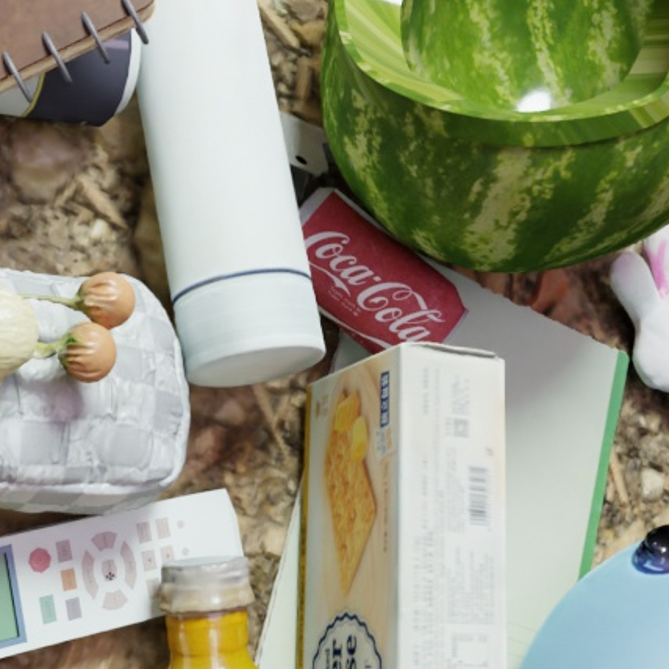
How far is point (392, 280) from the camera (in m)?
0.69
